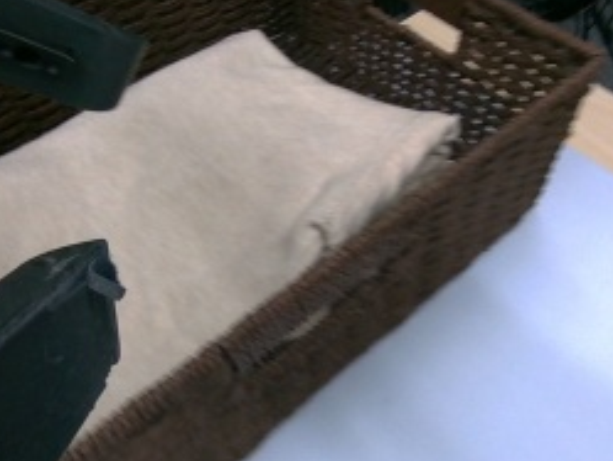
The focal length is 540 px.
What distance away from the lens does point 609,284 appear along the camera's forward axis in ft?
1.030

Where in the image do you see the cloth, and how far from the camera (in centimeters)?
(203, 188), 31.3 centimeters

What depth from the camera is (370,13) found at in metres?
0.373

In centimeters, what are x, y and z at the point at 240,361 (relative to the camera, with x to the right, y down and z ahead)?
(-2.4, 4.7, 19.6)

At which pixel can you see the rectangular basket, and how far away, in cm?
(387, 262), 23.6 cm

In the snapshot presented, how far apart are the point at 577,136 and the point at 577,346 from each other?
0.609 ft

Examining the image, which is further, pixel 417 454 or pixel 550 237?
pixel 550 237

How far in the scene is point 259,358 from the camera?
0.706ft

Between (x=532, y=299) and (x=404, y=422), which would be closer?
(x=404, y=422)

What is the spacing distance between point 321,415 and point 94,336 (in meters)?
0.222

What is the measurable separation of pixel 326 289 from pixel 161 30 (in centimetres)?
26.5

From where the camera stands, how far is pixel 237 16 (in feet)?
1.369

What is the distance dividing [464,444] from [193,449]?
0.136 m

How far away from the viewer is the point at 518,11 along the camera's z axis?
282 mm

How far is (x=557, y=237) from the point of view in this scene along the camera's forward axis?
1.098ft

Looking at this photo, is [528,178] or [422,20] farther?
[422,20]

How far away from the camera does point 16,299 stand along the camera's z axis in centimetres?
6.9

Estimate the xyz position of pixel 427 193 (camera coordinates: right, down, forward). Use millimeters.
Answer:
(49, -15, 216)

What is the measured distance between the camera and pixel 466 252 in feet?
0.998
